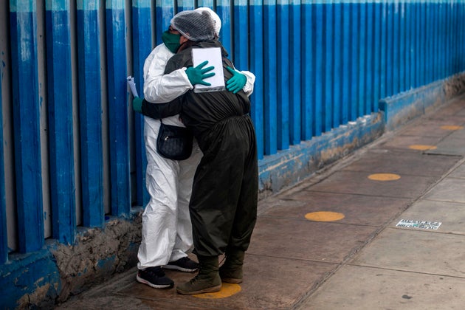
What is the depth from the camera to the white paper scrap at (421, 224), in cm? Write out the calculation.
Opposite edges: (397, 223), (440, 226)
Real span across the view: about 36.5 cm
Span in the image = sqrt((440 - 397)^2 + (226 - 223)^2) = 43 px
Focal length: about 800 px
Distance = focal length * real span / span in the image = 800 * 36.5 / 43 = 679.1 cm
